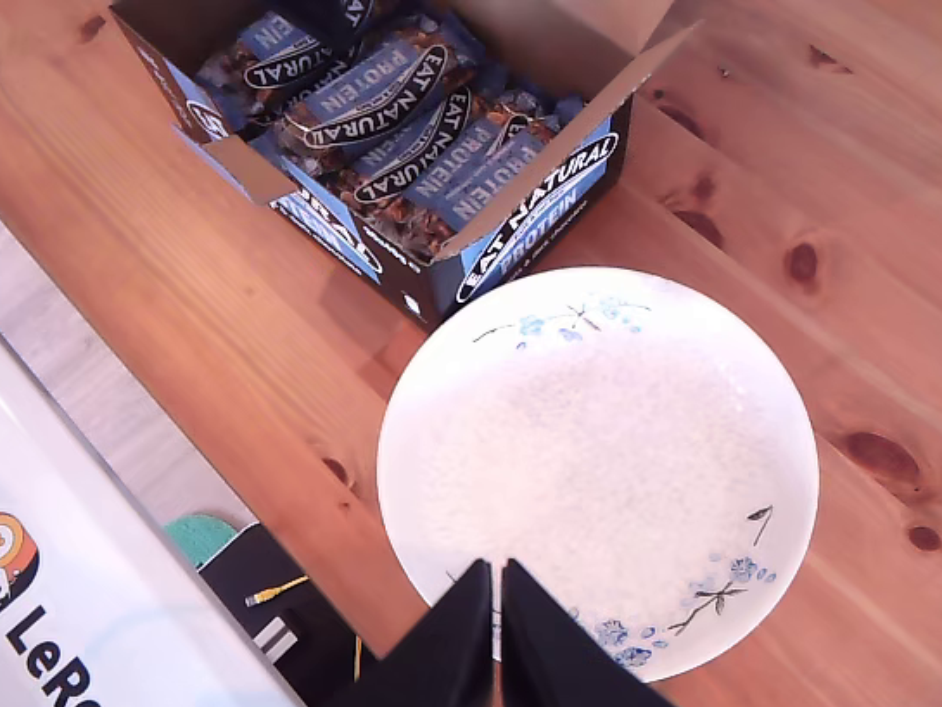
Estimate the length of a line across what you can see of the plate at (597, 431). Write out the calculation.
True size ≈ 19.3 cm
Edges: (380, 436), (816, 503)
Size in pixels = √((816 − 380)² + (503 − 436)²) = 441 px
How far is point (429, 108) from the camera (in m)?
0.444
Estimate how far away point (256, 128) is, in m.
0.442
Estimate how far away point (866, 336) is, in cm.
40.0
